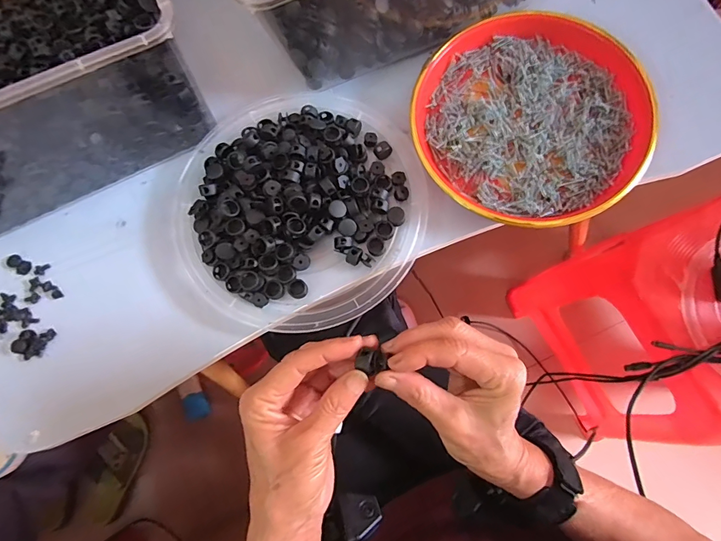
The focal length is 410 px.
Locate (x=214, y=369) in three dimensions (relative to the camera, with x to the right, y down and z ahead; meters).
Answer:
(-0.262, 0.180, 0.764)

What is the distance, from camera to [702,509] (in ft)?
2.77

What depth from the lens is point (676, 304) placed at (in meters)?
0.55

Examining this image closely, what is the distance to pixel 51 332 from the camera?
395mm

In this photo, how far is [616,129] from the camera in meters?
0.37

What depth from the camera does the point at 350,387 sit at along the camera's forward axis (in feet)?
0.83

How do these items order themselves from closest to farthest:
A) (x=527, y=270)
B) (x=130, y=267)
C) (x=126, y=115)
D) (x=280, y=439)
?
(x=280, y=439)
(x=126, y=115)
(x=130, y=267)
(x=527, y=270)

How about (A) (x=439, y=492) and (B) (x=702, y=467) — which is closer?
(A) (x=439, y=492)

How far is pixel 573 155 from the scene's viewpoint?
1.207ft

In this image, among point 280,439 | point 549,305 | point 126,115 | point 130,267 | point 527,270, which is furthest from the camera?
point 527,270

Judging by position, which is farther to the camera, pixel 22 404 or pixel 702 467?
pixel 702 467

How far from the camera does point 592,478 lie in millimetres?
294

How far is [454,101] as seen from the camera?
1.319 feet

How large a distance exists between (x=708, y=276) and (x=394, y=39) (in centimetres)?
56.0

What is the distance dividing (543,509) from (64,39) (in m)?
0.58

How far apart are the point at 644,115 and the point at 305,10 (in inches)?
13.02

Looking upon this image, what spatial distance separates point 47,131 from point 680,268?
78.6 centimetres

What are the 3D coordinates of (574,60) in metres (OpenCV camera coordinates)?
(0.215, -0.211, 0.390)

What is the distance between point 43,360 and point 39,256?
10.1 centimetres

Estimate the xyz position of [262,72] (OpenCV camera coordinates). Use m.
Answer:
(-0.100, -0.206, 0.433)

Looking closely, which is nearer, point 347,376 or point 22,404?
point 347,376

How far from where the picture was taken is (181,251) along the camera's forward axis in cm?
39.3

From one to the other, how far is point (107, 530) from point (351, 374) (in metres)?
1.23
